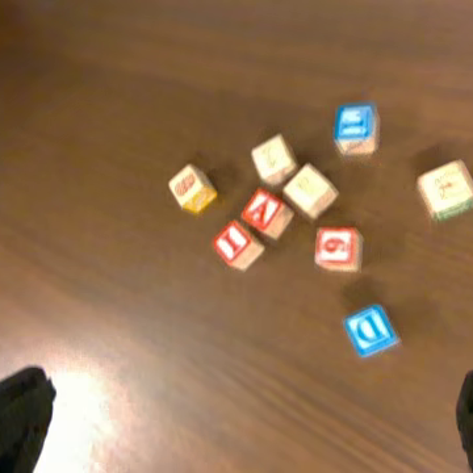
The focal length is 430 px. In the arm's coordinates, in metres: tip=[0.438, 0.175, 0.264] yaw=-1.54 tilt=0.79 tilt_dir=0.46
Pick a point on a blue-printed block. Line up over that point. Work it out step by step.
Blue-printed block: pixel (375, 337)
Spot straight below the gripper: (387, 365)
Error right in the image ≈ -0.003 m
Error up in the image ≈ 0.020 m
Image right, in the arm's axes = (cos(yaw), sin(yaw)) = (cos(-1.54), sin(-1.54)) = (0.031, -1.000)
Image up, in the arm's axes = (-sin(yaw), cos(yaw)) = (1.000, 0.031)
Move = error right × image right + error up × image up = -0.003 × (0.031, -1.000) + 0.020 × (1.000, 0.031) = (0.020, 0.004) m
New position = tip + move = (0.438, 0.175) + (0.020, 0.004) = (0.458, 0.179) m
Length of the move = √(0.020² + 0.004²) = 0.02040 m
Lined up to begin with (within 0.02 m)? 0.02040 ≥ 0.02, so no
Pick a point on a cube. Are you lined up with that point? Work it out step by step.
Cube: pixel (447, 185)
Spot straight below the gripper: (387, 365)
Error right in the image ≈ 0.057 m
Error up in the image ≈ 0.129 m
Image right, in the arm's axes = (cos(yaw), sin(yaw)) = (cos(-1.54), sin(-1.54)) = (0.031, -1.000)
Image up, in the arm's axes = (-sin(yaw), cos(yaw)) = (1.000, 0.031)
Move = error right × image right + error up × image up = 0.057 × (0.031, -1.000) + 0.129 × (1.000, 0.031) = (0.131, -0.053) m
New position = tip + move = (0.438, 0.175) + (0.131, -0.053) = (0.569, 0.122) m
Length of the move = √(0.131² + (-0.053)²) = 0.141 m
Lined up (within 0.02 m)? 0.141 ≥ 0.02, so no
